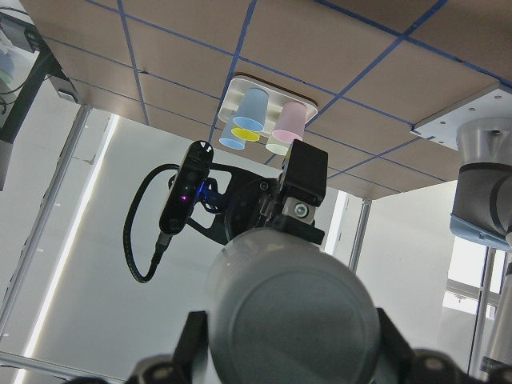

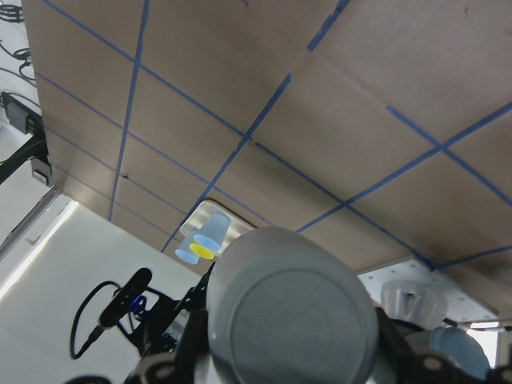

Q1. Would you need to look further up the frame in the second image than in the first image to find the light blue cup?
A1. No.

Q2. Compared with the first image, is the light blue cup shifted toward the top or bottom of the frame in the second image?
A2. Bottom.

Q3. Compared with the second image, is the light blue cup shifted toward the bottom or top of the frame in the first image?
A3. Top.

